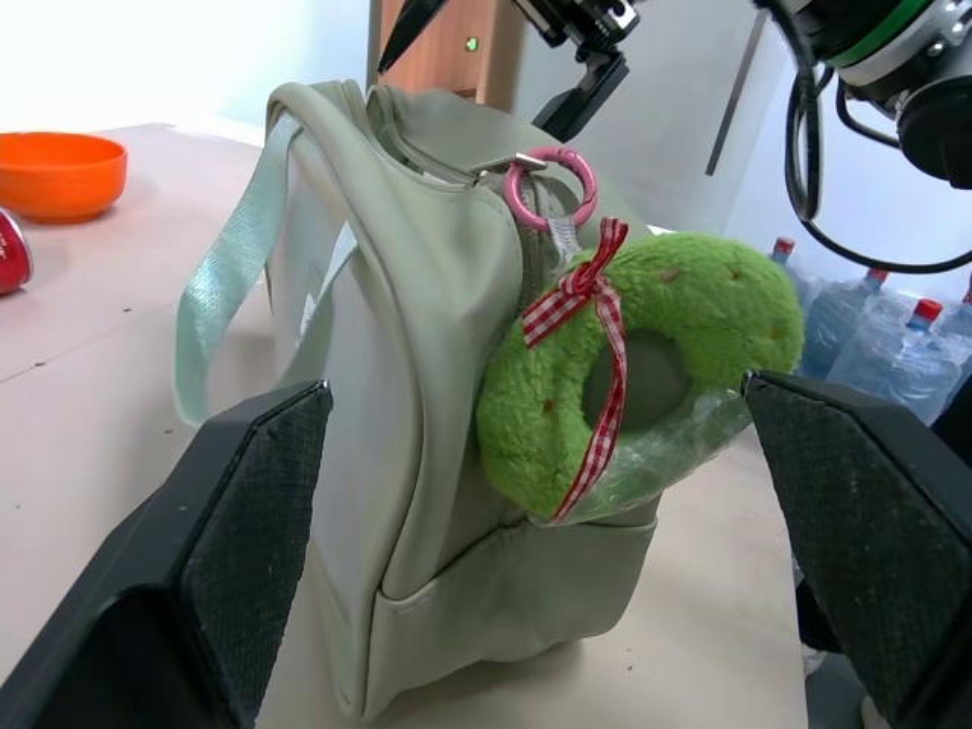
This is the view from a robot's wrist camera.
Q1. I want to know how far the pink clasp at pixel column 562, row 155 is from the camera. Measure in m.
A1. 0.160 m.

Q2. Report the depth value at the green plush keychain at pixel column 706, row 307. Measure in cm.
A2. 12.7 cm.

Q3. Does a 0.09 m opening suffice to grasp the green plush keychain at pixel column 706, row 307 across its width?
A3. Yes.

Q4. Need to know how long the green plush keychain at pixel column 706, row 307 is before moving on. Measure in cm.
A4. 7.6 cm.

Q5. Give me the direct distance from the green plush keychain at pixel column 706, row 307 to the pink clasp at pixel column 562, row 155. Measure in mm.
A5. 61 mm.

